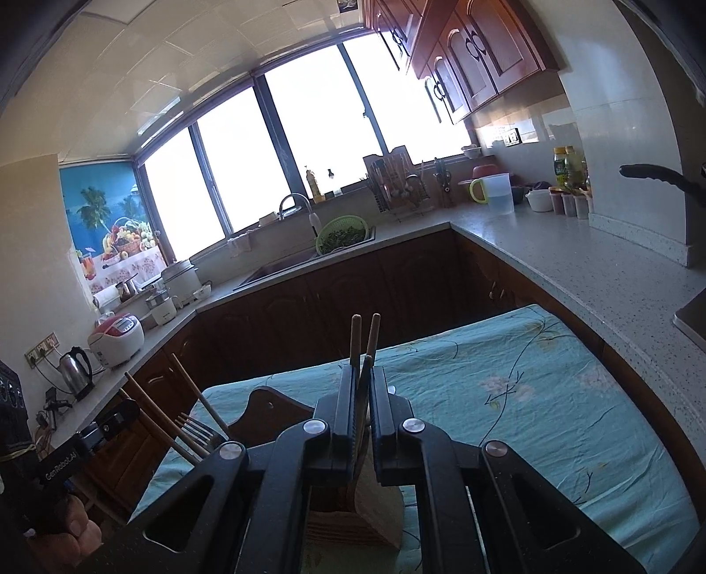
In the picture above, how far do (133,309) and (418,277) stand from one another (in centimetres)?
166.1

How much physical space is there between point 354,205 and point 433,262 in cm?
67.7

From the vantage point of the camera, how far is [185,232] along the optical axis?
177.2 cm

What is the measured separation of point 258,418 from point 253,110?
6.478ft

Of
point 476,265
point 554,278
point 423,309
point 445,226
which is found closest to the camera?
point 554,278

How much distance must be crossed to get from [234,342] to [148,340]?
48.6cm

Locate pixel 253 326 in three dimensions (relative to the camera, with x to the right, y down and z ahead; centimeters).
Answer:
(-51.9, 12.2, 128.5)

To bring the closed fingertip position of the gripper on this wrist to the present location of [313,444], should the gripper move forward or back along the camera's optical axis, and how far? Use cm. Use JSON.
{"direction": "back", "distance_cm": 5.8}

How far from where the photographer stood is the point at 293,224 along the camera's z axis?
5.187ft

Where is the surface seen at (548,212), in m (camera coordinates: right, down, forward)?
(0.661, -0.313, 0.733)

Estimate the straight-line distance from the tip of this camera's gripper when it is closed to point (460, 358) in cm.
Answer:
29.8

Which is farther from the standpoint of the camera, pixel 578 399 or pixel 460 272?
pixel 460 272

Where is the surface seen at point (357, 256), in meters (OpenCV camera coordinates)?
(-0.001, -0.191, 1.113)

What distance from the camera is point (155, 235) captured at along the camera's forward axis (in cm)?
171.2

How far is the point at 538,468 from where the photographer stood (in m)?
0.183

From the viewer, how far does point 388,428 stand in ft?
0.252

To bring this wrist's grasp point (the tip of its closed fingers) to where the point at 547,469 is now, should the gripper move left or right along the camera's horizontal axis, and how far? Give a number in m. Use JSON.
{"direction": "right", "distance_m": 0.182}

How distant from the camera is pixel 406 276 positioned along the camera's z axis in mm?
1126

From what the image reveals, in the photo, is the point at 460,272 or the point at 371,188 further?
the point at 371,188

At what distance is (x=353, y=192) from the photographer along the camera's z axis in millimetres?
1501

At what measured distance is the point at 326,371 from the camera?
0.472m

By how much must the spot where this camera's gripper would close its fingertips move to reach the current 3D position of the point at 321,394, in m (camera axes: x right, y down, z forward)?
(-0.059, 0.110, 0.286)

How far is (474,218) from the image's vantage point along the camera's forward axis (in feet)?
3.079

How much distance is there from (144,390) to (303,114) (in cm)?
177.6

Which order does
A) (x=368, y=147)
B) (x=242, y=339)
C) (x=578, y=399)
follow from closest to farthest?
(x=578, y=399)
(x=242, y=339)
(x=368, y=147)

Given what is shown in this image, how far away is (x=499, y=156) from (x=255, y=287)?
1525 mm

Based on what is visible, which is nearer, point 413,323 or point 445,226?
point 445,226
